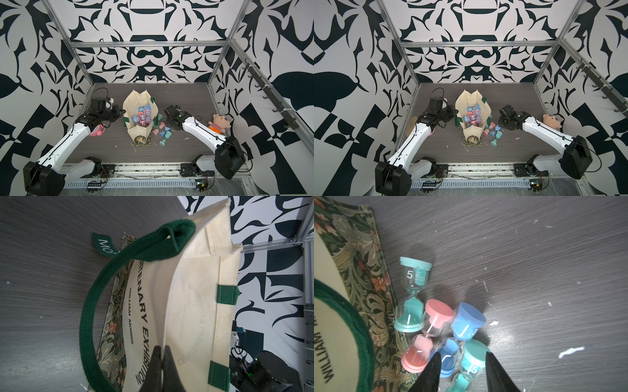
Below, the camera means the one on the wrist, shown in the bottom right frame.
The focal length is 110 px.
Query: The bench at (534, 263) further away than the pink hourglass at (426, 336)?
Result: no
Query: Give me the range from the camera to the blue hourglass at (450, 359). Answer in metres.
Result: about 0.167m
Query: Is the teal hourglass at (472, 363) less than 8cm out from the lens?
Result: no
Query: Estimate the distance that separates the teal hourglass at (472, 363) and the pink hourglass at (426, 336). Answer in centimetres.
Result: about 8.3cm
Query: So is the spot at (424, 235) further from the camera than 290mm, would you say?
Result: no
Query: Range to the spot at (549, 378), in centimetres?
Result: about 16.8cm
